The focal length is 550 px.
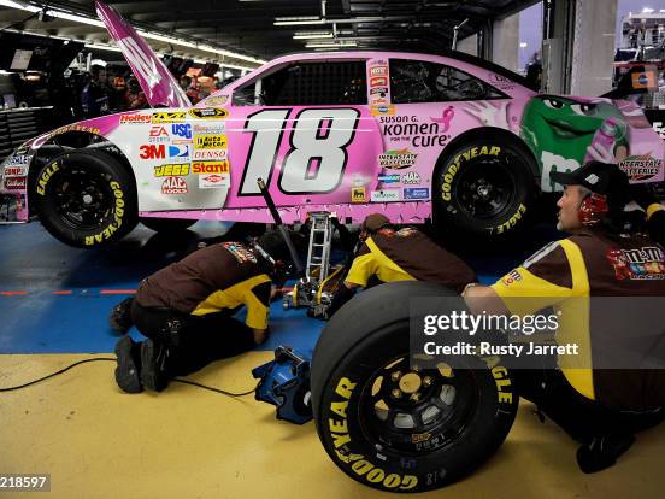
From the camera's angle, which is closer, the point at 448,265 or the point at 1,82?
the point at 448,265

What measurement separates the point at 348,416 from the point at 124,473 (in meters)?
1.12

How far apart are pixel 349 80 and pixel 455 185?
1.34 metres

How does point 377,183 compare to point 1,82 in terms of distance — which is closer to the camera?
point 377,183

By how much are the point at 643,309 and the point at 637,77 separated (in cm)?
490

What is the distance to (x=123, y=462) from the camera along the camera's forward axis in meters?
2.59

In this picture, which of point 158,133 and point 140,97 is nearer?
point 158,133

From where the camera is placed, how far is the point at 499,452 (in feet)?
8.35

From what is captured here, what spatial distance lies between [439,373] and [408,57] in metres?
3.38

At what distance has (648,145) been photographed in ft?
16.1

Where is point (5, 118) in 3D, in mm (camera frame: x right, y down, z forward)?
(-6185, -2473, 10509)

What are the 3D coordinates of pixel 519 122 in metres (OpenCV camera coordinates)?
(1.68, -1.14, 4.89)

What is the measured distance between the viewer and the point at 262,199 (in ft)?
16.2

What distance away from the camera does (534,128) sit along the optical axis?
488cm

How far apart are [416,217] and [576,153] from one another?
1.54 m

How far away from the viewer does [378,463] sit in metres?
2.27

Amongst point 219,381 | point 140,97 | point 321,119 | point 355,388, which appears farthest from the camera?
point 140,97

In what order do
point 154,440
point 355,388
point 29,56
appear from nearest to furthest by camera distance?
point 355,388
point 154,440
point 29,56

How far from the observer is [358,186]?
4.90 metres

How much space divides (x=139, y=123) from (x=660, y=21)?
23202mm

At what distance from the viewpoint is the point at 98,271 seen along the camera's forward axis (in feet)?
18.2

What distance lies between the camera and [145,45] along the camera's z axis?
245 inches

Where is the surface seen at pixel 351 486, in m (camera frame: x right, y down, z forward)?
(0.08, 1.02, 2.36)
